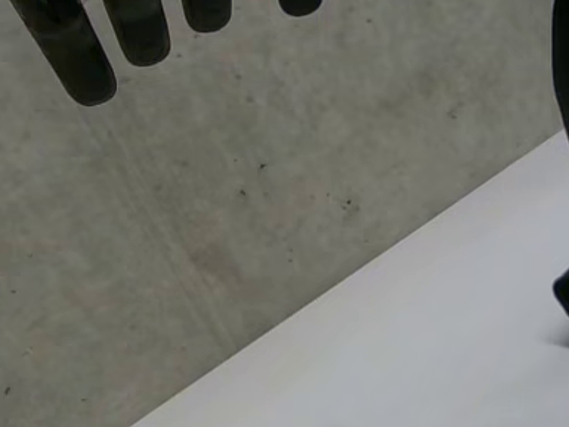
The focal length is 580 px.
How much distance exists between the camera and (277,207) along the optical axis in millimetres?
685

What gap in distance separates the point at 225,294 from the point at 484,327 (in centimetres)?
33.2

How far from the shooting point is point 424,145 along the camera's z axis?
0.76 meters

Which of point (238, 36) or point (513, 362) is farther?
point (238, 36)

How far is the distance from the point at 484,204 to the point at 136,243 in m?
0.40

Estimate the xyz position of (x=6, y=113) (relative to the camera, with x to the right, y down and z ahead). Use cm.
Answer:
(-27.5, -9.9, 59.2)

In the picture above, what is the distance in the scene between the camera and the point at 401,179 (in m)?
0.74

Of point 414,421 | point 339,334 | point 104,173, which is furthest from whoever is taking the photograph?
point 104,173

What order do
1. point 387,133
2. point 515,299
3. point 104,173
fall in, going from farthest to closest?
1. point 387,133
2. point 104,173
3. point 515,299

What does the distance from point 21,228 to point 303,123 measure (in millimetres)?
330

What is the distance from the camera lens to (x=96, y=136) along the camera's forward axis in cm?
62.1

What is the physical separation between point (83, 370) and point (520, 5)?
75.5 centimetres

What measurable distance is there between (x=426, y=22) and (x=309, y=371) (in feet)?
1.68

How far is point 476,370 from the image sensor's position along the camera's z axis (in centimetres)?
35.0

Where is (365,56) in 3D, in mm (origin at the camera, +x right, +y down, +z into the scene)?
(104, -199, 738)

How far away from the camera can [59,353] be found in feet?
1.95

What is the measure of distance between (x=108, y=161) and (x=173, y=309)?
0.565ft

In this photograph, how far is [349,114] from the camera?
725 mm

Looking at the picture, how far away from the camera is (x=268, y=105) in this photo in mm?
688

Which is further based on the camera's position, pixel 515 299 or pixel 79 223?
pixel 79 223

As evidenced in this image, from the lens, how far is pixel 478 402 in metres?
0.32

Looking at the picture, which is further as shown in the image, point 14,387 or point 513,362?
point 14,387

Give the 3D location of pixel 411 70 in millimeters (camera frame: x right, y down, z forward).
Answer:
(168, -188, 760)
